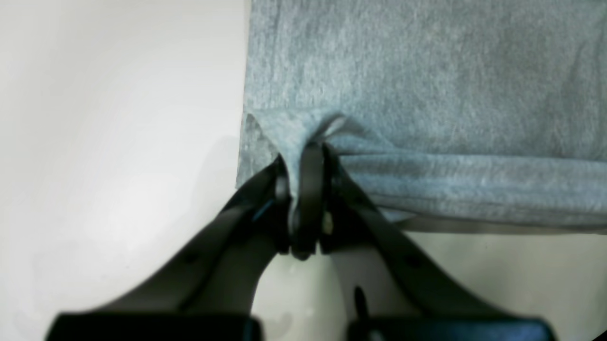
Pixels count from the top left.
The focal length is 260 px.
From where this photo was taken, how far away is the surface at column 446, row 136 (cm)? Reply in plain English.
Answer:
The distance between the lens and the surface at column 446, row 136 is 20.5 centimetres.
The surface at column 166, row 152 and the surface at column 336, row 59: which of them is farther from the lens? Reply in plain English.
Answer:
In terms of distance to the camera, between the surface at column 166, row 152 and the surface at column 336, row 59 the larger belongs to the surface at column 336, row 59.
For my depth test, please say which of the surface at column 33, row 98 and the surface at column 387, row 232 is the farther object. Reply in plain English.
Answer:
Of the surface at column 33, row 98 and the surface at column 387, row 232, the one sitting further away is the surface at column 33, row 98.
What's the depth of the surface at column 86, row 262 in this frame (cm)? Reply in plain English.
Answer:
In this image, the depth of the surface at column 86, row 262 is roughly 14.5 centimetres.
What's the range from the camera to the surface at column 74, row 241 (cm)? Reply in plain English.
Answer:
The camera is separated from the surface at column 74, row 241 by 14.4 centimetres.
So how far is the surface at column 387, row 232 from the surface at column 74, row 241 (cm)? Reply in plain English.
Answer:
Going straight from the surface at column 387, row 232 to the surface at column 74, row 241 covers 17.2 centimetres.
